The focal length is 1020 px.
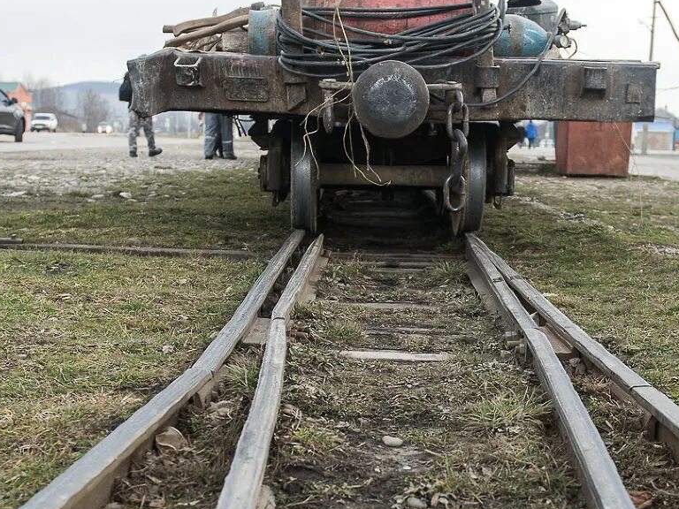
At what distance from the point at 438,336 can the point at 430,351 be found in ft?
1.09

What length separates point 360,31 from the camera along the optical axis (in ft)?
23.0

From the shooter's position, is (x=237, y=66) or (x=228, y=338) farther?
(x=237, y=66)

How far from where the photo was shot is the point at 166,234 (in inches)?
338

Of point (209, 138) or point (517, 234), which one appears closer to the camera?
point (517, 234)

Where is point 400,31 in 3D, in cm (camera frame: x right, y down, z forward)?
(44, -158, 735)

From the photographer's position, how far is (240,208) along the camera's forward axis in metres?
10.8

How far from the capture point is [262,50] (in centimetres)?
731

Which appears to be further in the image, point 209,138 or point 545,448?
point 209,138

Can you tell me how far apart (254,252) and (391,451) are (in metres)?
4.28

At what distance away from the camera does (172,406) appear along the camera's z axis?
11.2 ft

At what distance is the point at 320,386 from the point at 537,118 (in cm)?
368

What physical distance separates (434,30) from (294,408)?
386 cm

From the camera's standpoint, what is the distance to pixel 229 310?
17.9 ft

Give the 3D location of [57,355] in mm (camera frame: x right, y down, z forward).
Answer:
(-1191, 434, 4368)

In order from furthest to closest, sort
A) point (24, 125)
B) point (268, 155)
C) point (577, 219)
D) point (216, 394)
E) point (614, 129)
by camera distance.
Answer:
point (24, 125)
point (614, 129)
point (577, 219)
point (268, 155)
point (216, 394)

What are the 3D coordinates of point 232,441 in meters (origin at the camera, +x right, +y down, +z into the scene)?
(-0.34, 0.60, 3.26)

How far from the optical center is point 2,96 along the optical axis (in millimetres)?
33651

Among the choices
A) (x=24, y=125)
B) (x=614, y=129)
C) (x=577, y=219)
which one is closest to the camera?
(x=577, y=219)

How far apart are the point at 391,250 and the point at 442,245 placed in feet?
1.62

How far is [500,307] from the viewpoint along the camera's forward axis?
17.6 ft

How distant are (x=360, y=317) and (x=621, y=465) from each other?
2.34m

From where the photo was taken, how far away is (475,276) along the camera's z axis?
6.57 metres
